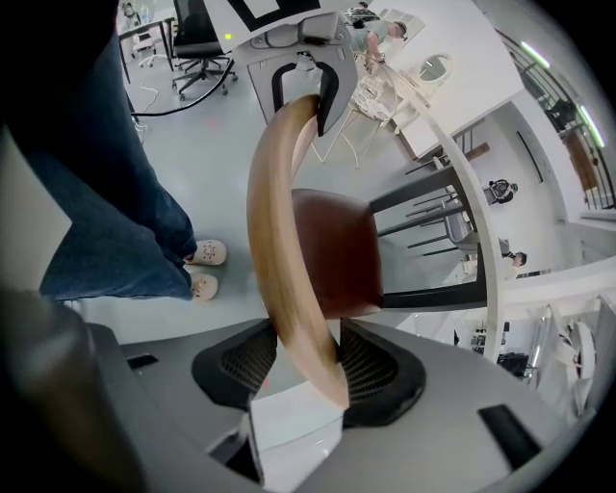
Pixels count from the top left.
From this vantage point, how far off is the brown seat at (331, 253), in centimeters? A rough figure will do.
38 cm

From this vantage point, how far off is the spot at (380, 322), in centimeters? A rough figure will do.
93 cm

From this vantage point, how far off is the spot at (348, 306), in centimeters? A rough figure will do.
35 cm

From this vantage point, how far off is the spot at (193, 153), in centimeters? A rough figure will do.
67 cm

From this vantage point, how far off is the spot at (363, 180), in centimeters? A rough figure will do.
113 cm

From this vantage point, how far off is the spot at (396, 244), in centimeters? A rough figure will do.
112 cm

